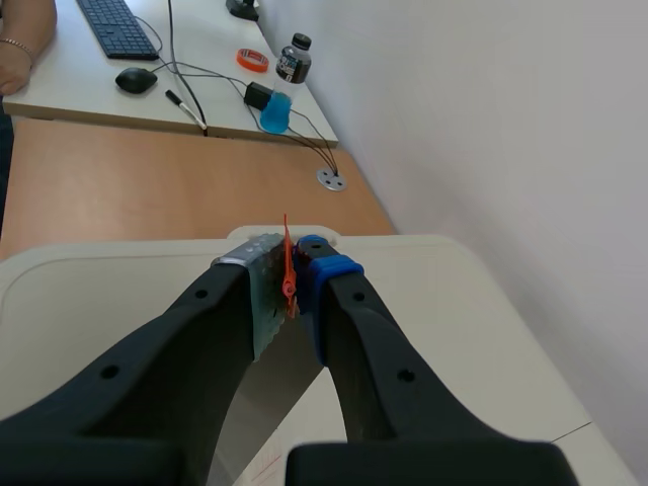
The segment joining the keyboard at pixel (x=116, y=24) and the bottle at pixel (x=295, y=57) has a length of 19 in.
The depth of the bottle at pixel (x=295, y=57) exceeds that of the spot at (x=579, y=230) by 10 in.
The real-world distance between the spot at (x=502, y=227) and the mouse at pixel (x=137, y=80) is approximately 30 in.
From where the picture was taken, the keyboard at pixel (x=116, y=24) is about 37 in away.
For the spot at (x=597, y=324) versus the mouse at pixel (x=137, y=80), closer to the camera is the spot at (x=597, y=324).
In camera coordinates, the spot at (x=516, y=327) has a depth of 19 in.
